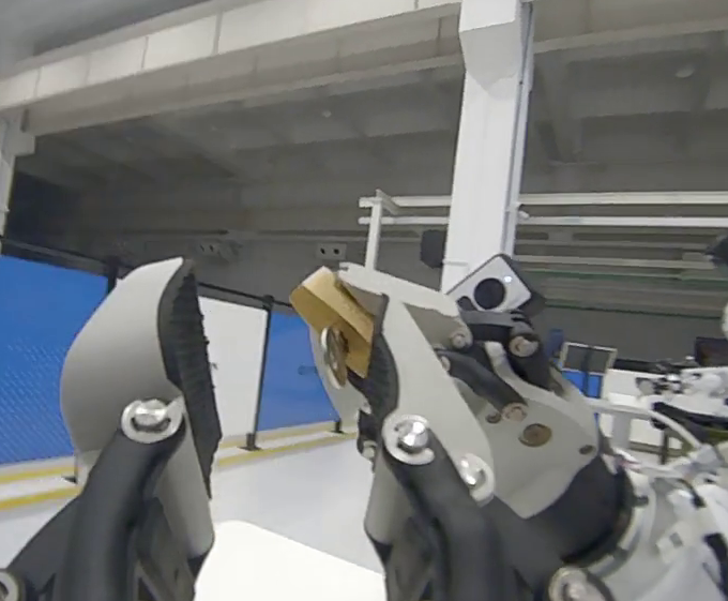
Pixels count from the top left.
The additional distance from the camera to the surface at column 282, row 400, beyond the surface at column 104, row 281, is 1.57 metres.
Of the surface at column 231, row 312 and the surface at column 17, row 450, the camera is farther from the surface at column 231, row 312.
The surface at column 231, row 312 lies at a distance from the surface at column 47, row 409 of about 1.36 metres.
